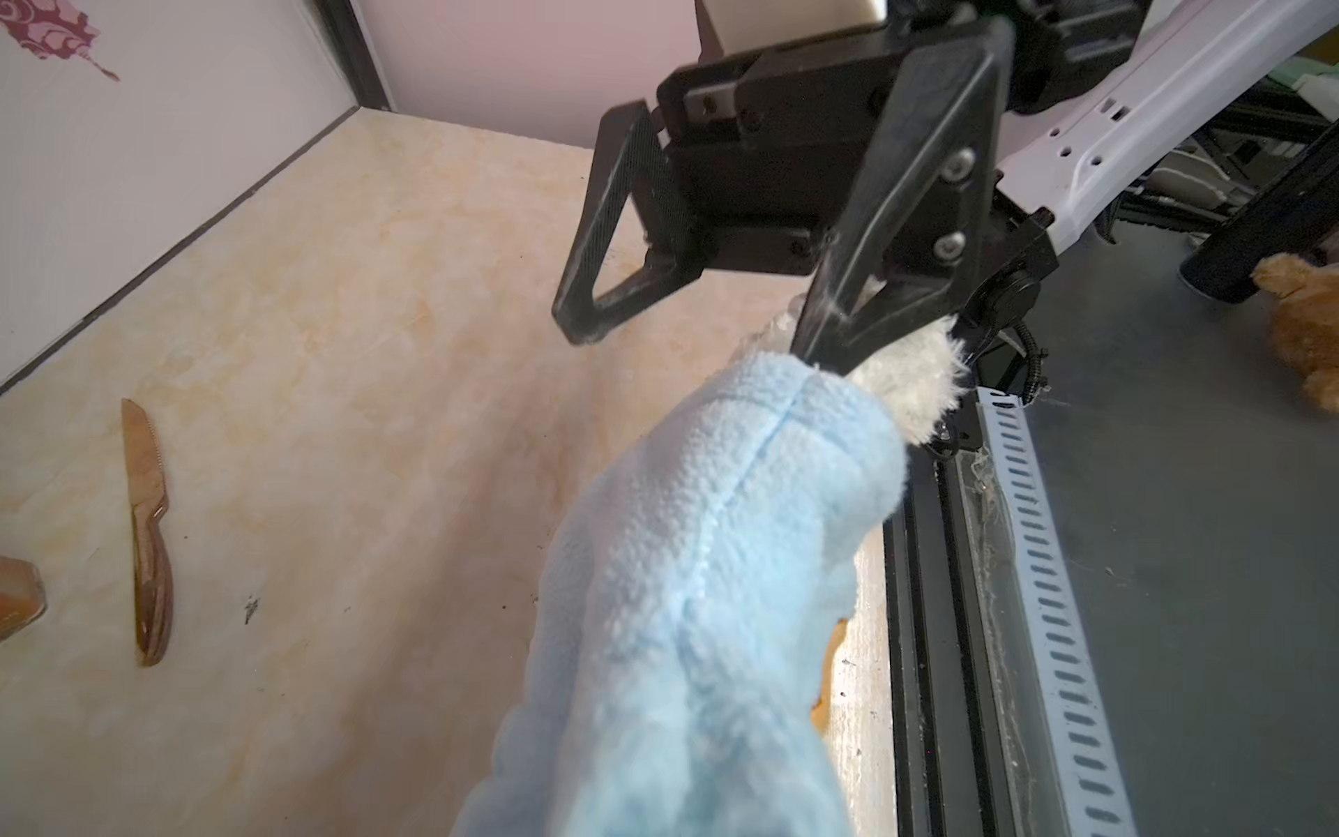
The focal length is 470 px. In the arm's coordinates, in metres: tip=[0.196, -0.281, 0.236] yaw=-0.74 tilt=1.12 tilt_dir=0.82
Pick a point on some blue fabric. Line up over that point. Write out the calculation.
Blue fabric: at (657, 734)
Where the gripper would land: (673, 669)
Gap right in the image ≈ -0.003 m
Gap up in the image ≈ -0.012 m
Image right, in the arm's axes = (cos(yaw), sin(yaw)) = (cos(-0.74), sin(-0.74)) = (0.738, -0.674)
Image up, in the arm's axes = (-sin(yaw), cos(yaw)) = (0.674, 0.738)
Move = gap right × image right + gap up × image up = -0.003 × (0.738, -0.674) + (-0.012) × (0.674, 0.738) = (-0.010, -0.007) m
Goal = tip + move = (0.196, -0.281) + (-0.010, -0.007) = (0.186, -0.288) m
Length of the move = √((-0.010)² + (-0.007)²) = 0.012 m
Lined up already (within 0.02 m)? 0.012 < 0.02, so yes
